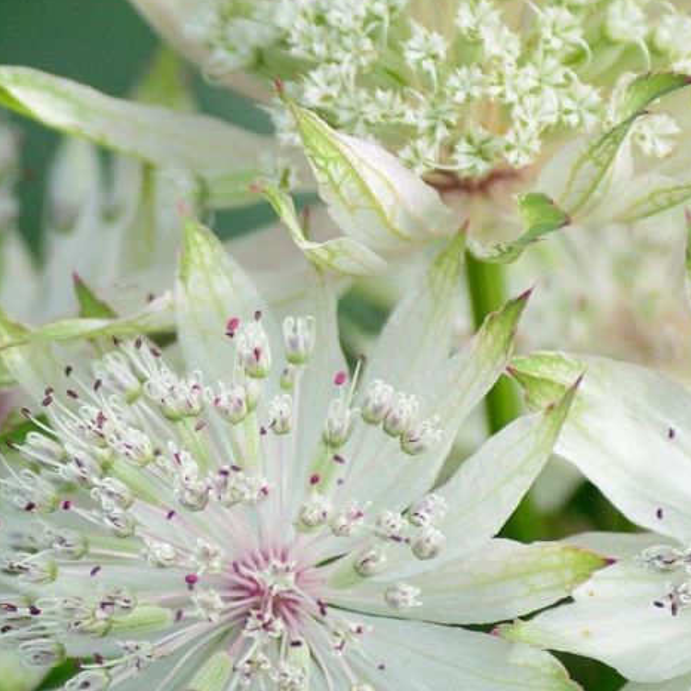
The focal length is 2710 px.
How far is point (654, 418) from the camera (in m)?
0.10
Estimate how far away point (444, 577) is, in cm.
9.5
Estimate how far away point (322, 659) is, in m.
0.10
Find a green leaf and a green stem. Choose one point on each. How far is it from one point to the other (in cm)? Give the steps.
Green leaf: pixel (117, 125), depth ~ 10.5 cm
Green stem: pixel (501, 387), depth ~ 10.4 cm
Offset across the image ~ 1.8 cm
Depth offset = 10.5 - 10.4 = 0.1 cm
Distance = sqrt(offset across the image**2 + depth offset**2) = sqrt(1.8**2 + 0.1**2) = 1.8 cm
